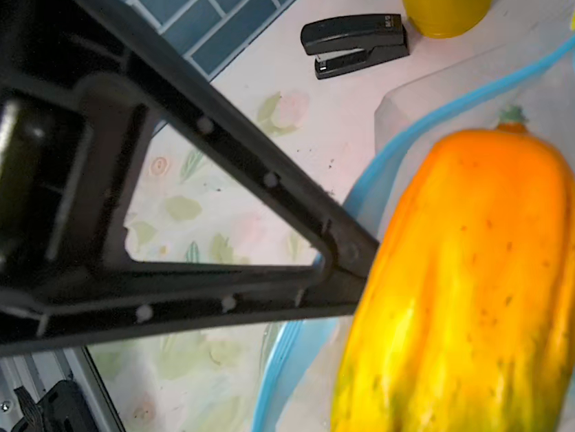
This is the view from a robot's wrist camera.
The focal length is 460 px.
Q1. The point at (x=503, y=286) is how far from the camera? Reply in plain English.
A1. Approximately 2.5 inches.

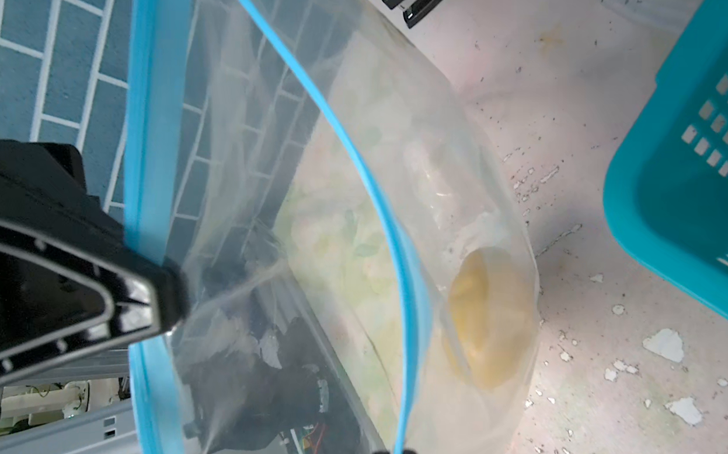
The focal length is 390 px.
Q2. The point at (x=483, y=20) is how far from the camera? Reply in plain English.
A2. Approximately 14.9 inches.

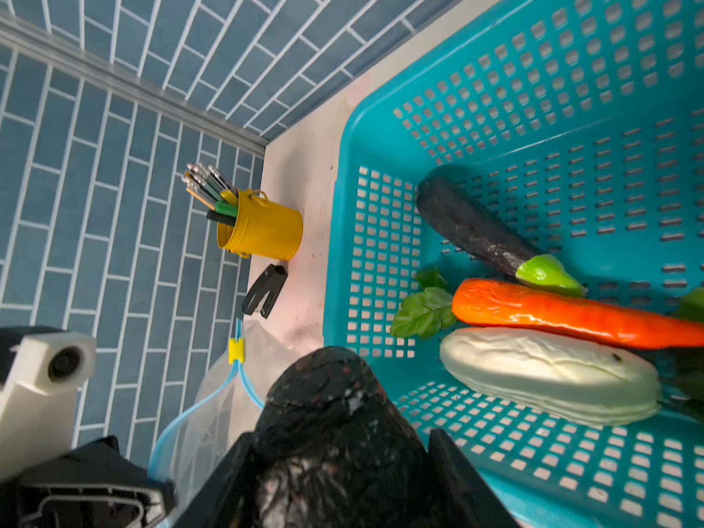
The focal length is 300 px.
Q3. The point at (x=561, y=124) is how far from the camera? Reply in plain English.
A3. Approximately 9.5 inches.

